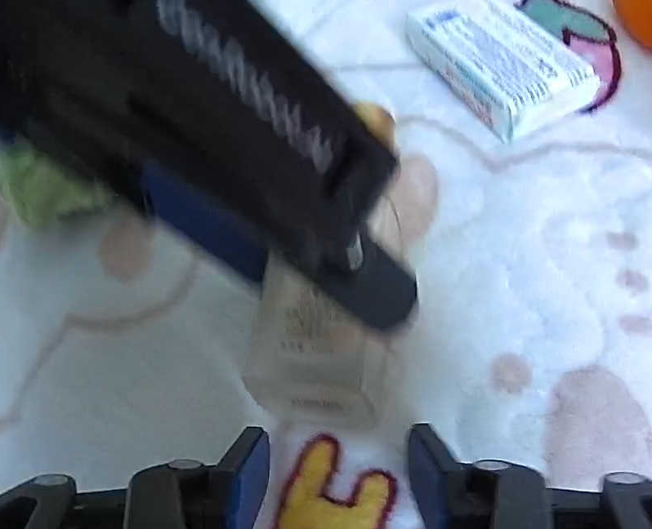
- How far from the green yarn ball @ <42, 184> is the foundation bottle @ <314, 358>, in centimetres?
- 13.6 centimetres.
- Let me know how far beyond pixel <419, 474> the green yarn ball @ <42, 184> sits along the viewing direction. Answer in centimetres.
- 10.2 centimetres.
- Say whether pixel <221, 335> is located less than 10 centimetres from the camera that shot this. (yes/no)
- No.
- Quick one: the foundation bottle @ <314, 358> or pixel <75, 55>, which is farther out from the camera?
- The foundation bottle @ <314, 358>.
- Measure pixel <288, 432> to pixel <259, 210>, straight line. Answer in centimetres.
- 9.3 centimetres.
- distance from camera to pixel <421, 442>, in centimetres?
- 11.6 centimetres.
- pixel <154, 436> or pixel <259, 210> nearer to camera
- Pixel <259, 210>.
